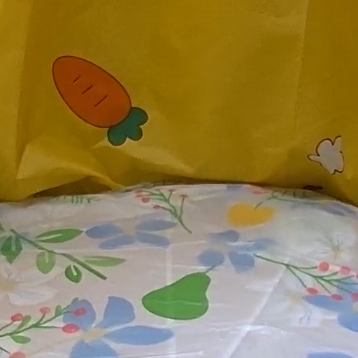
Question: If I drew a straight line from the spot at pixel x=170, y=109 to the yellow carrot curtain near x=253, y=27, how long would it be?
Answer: 17.0 centimetres.

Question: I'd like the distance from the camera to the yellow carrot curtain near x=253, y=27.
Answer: 50.7 centimetres.

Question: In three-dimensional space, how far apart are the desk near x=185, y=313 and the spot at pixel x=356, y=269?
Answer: 20.2 centimetres.

